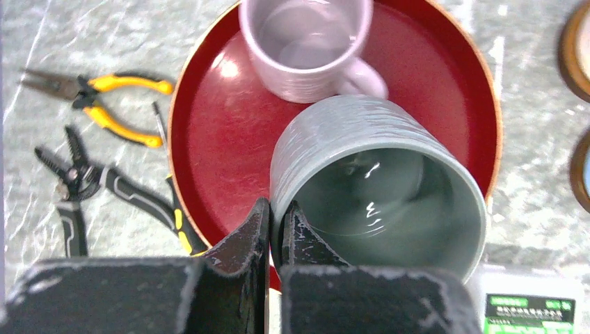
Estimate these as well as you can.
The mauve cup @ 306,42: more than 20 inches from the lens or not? No.
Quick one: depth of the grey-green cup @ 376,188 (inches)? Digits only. 7
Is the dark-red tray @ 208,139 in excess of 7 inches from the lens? Yes.
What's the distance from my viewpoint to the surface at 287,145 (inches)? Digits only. 6
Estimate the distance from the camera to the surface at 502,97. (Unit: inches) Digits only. 11
